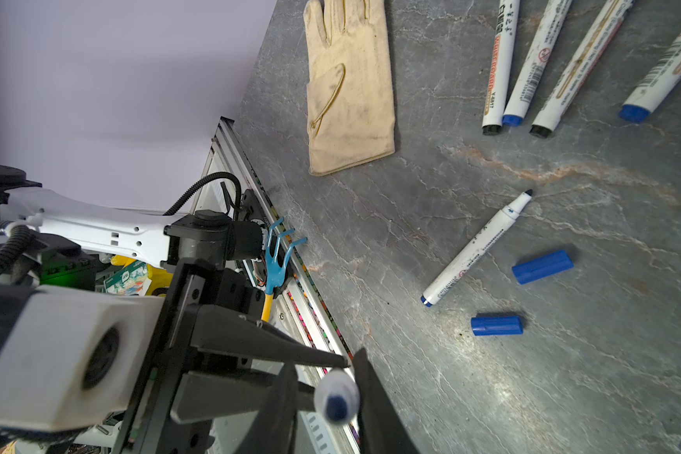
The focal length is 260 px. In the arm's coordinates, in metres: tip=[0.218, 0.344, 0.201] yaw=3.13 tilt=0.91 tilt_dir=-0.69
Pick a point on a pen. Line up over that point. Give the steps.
Pen: at (499, 223)
Where the gripper would land: (477, 295)
Error right in the picture ≈ 0.020 m
Error up in the picture ≈ 0.056 m
Picture right, in the arm's axes = (cos(yaw), sin(yaw)) = (cos(3.13), sin(3.13)) = (-1.000, 0.012)
Picture up, in the arm's axes = (-sin(yaw), cos(yaw)) = (-0.012, -1.000)
Move = error right × picture right + error up × picture up = 0.020 × (-1.000, 0.012) + 0.056 × (-0.012, -1.000) = (-0.021, -0.056) m
Target = tip + move = (0.218, 0.344) + (-0.021, -0.056) = (0.197, 0.288) m
Distance to move = √((-0.021)² + (-0.056)²) = 0.060 m
Lined up before moving (within 0.02 m)? 0.060 ≥ 0.02, so no
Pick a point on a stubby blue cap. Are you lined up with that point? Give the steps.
Stubby blue cap: at (632, 113)
Where the gripper would land: (477, 295)
Error right in the picture ≈ 0.092 m
Error up in the picture ≈ 0.117 m
Picture right, in the arm's axes = (cos(yaw), sin(yaw)) = (cos(3.13), sin(3.13)) = (-1.000, 0.012)
Picture up, in the arm's axes = (-sin(yaw), cos(yaw)) = (-0.012, -1.000)
Move = error right × picture right + error up × picture up = 0.092 × (-1.000, 0.012) + 0.117 × (-0.012, -1.000) = (-0.093, -0.116) m
Target = tip + move = (0.218, 0.344) + (-0.093, -0.116) = (0.125, 0.228) m
Distance to move = √((-0.093)² + (-0.116)²) = 0.149 m
Lined up (within 0.02 m)? 0.149 ≥ 0.02, so no
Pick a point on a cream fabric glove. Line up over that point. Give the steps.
Cream fabric glove: at (349, 90)
Where the gripper would land: (477, 295)
Error right in the picture ≈ -0.136 m
Error up in the picture ≈ 0.219 m
Picture right, in the arm's axes = (cos(yaw), sin(yaw)) = (cos(3.13), sin(3.13)) = (-1.000, 0.012)
Picture up, in the arm's axes = (-sin(yaw), cos(yaw)) = (-0.012, -1.000)
Move = error right × picture right + error up × picture up = -0.136 × (-1.000, 0.012) + 0.219 × (-0.012, -1.000) = (0.133, -0.221) m
Target = tip + move = (0.218, 0.344) + (0.133, -0.221) = (0.351, 0.123) m
Distance to move = √(0.133² + (-0.221)²) = 0.258 m
Lined up before moving (within 0.02 m)? 0.258 ≥ 0.02, so no
